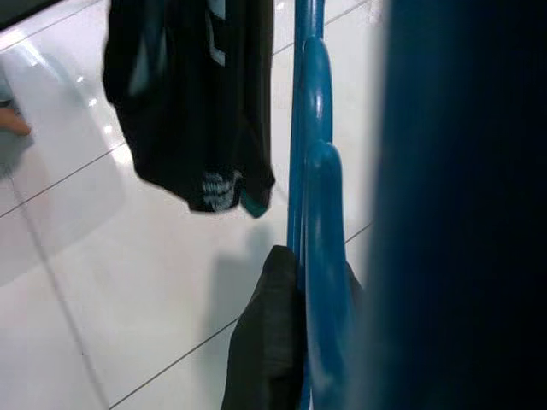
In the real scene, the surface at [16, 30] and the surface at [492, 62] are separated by 1385 millimeters, point to point.
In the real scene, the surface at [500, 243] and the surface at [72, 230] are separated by 893 millimeters, point to point.
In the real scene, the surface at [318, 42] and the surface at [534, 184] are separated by 77 millimeters, point to point.
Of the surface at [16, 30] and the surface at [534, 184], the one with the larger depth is the surface at [16, 30].
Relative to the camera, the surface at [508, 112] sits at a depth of 91 millimeters.
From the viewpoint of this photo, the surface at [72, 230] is 805 millimeters away.
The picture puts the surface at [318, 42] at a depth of 115 millimeters.
